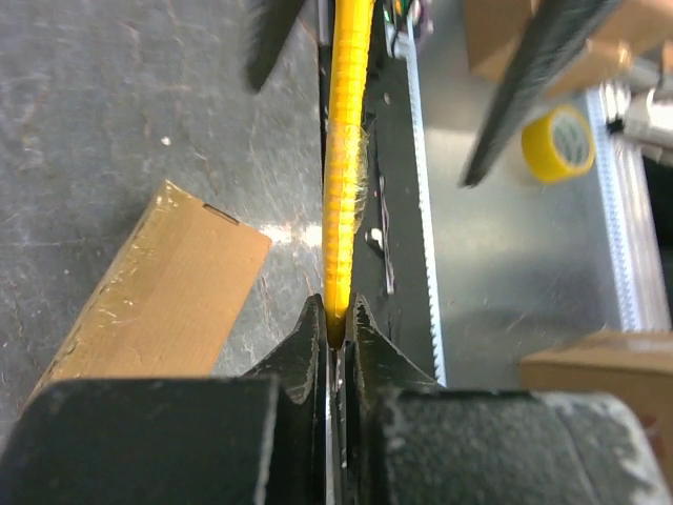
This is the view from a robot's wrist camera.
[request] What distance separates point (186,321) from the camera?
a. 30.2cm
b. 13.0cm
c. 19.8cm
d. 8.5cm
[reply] a
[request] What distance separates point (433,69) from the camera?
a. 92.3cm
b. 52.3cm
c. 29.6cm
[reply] b
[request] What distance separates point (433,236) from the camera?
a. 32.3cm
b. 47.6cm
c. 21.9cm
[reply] b
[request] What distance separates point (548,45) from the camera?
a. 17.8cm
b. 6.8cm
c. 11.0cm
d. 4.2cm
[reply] c
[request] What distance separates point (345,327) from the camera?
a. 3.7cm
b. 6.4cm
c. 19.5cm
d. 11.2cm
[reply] d
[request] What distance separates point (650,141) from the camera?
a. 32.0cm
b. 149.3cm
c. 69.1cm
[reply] c
